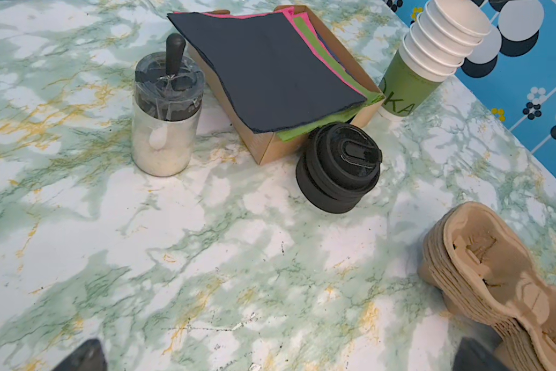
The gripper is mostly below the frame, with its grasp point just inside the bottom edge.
Input: What's the remaining forward stroke to the napkin box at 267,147? Round it.
Output: It's 31 cm.
Input: By how much, and which way, is the black sip lid at 339,162 off to the side of the gripper? Round it.
Output: About 7 cm right, I think.
Input: Distance from the jaw tips to the black sip lid at 339,162 along the approach axis? Round it.
Output: Still 29 cm.
